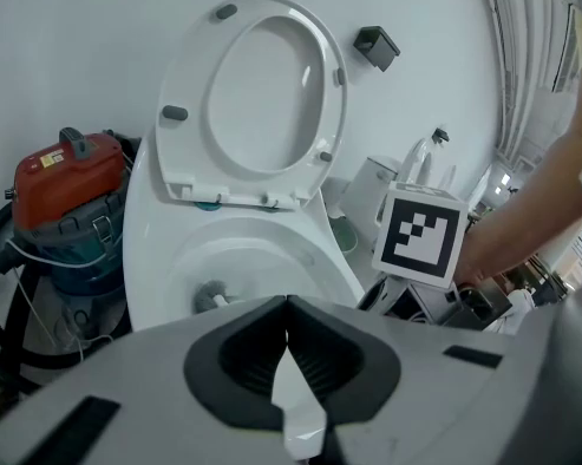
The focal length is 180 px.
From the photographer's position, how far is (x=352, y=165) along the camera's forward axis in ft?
3.25

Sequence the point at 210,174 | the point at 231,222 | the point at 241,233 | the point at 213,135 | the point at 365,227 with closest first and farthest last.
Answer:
the point at 213,135 → the point at 210,174 → the point at 231,222 → the point at 241,233 → the point at 365,227

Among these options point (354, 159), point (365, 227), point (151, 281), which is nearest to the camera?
point (151, 281)

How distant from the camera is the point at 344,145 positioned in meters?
0.86

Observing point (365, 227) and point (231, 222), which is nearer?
point (231, 222)

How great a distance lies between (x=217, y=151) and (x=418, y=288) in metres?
0.32

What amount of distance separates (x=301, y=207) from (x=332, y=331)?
382 millimetres

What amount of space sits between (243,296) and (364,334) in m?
0.45

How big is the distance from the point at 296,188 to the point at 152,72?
0.59 metres

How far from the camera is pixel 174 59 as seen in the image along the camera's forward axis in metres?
0.15

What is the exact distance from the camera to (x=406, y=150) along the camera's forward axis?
111.5 centimetres

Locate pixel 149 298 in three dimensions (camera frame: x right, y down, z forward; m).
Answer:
(-0.162, 0.081, 0.169)

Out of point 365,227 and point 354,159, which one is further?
point 354,159

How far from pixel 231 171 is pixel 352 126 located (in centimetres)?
77.7

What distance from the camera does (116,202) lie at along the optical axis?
28.7 centimetres

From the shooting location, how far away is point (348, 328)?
0.07 meters

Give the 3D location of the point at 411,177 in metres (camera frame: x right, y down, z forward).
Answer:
(0.527, -0.225, 0.672)

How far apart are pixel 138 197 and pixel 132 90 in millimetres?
487

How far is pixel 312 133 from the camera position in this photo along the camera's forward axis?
34.8cm

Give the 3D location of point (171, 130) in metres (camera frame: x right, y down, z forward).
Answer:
(-0.183, -0.153, 0.211)

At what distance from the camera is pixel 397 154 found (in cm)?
109.3

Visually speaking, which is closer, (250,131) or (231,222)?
(250,131)

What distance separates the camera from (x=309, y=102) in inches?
12.59
